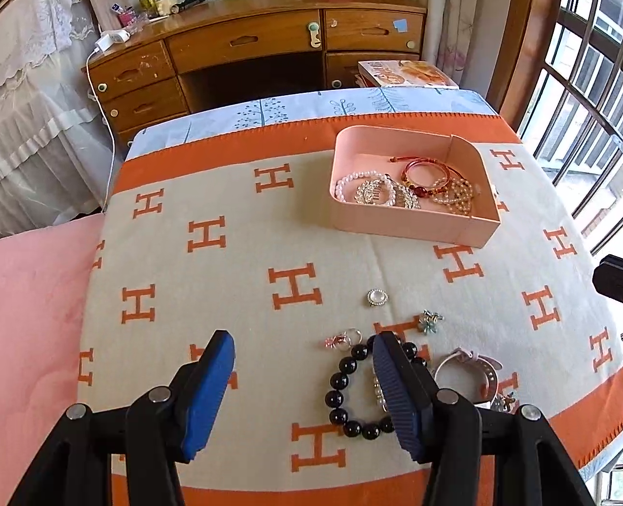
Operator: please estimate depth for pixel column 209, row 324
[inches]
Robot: 10.8
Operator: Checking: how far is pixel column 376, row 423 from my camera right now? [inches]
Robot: 8.6
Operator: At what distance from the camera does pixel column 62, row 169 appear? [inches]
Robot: 35.3
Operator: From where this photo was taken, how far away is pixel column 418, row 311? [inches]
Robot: 10.5
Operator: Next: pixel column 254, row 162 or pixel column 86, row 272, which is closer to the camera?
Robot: pixel column 254, row 162
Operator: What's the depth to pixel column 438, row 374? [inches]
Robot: 9.3
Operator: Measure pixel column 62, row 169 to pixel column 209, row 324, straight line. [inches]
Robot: 47.6
